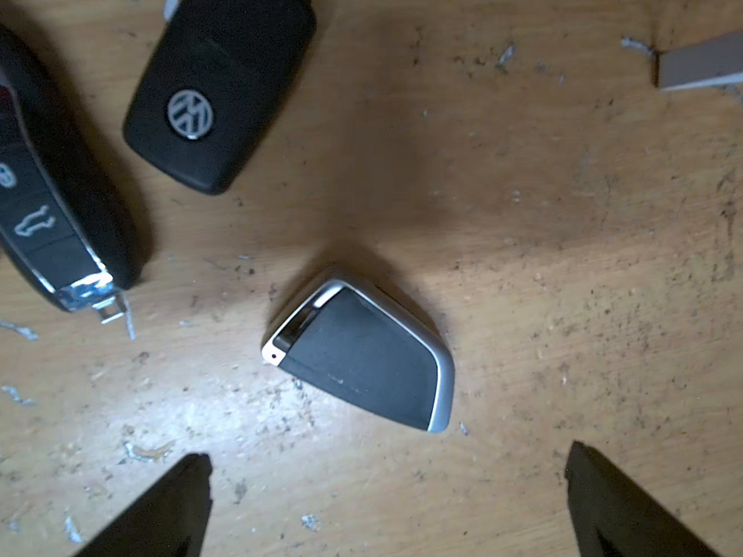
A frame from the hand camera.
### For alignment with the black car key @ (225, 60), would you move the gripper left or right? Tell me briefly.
Left.

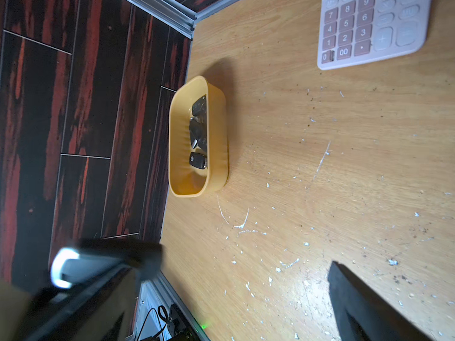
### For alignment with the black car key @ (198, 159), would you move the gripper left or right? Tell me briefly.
Left.

